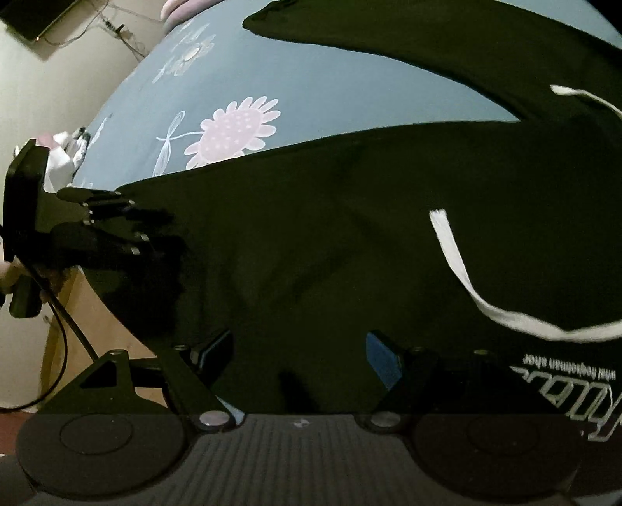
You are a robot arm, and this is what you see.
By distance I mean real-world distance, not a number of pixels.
range the spot at (241, 395) to the spot at (399, 114) = 10.2 in
nearer item, the spot at (349, 282) vs the spot at (196, 299) = the spot at (349, 282)
the spot at (432, 333) to the spot at (349, 282) straight line = 2.5 in
